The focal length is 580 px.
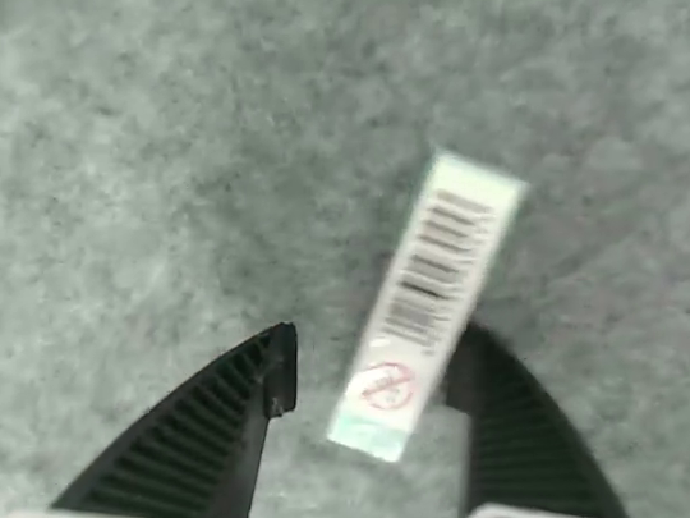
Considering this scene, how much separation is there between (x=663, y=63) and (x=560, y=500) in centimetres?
7.6

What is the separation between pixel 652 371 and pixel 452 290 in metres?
0.046

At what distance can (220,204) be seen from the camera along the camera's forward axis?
0.117m

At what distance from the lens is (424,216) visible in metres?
0.111

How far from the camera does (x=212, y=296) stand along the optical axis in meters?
0.125

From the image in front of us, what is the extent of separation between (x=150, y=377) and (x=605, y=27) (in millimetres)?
117

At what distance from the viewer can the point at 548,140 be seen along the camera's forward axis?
10.9cm

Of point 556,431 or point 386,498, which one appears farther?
point 386,498

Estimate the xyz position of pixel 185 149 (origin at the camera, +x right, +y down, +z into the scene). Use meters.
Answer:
(-0.032, -0.022, 0.114)

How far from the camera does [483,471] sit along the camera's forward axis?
89mm

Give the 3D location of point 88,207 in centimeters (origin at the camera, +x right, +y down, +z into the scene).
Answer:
(-5.4, -1.1, 12.0)

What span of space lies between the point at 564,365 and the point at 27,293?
11.8 centimetres

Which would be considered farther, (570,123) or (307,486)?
(307,486)

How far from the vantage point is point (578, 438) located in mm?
96

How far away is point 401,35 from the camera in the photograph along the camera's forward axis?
0.345 ft

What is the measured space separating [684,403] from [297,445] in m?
0.084

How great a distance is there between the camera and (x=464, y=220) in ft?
0.363

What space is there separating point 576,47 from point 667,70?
0.016m

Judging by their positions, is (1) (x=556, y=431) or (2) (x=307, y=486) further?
(2) (x=307, y=486)

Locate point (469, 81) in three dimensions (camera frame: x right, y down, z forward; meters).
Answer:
(0.023, -0.033, 0.107)

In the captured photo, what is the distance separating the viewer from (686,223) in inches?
4.41
